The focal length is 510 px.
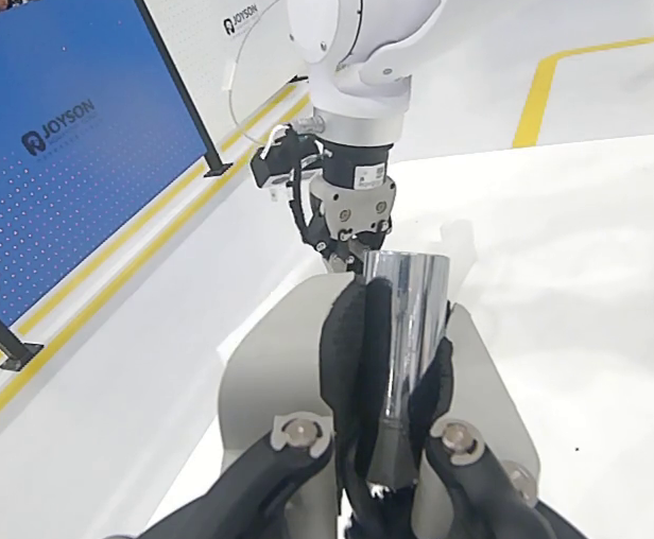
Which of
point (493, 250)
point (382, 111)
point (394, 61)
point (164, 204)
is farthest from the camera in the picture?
point (164, 204)

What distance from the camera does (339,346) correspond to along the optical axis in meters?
0.107

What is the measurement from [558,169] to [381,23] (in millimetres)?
397

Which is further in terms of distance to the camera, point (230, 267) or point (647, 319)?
point (230, 267)

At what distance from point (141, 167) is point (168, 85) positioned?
0.474 metres

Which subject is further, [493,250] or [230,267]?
[230,267]

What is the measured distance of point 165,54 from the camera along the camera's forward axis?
270.8cm

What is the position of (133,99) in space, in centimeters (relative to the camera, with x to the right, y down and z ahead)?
(-93.1, -81.7, 254.9)

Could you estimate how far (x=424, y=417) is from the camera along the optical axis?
0.344ft

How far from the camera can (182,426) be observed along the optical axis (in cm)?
139.4

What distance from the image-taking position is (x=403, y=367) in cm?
10.8

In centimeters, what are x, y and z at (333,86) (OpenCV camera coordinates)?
(0.5, -13.5, 38.8)

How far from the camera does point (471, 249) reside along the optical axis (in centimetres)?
57.7

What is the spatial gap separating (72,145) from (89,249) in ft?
1.485

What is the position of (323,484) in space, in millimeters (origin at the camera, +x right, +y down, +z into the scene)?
(-1, 38, 87)

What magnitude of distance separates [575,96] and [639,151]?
198.8 cm

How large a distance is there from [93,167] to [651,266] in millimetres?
2386

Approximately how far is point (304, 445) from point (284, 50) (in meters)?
3.937

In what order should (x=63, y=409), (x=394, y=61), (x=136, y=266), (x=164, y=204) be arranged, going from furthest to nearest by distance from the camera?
(x=164, y=204) > (x=136, y=266) > (x=63, y=409) > (x=394, y=61)

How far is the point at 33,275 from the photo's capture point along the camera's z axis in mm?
2128

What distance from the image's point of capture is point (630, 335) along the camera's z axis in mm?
409

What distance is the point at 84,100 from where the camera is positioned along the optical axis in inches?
91.16

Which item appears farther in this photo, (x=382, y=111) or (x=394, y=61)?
(x=382, y=111)
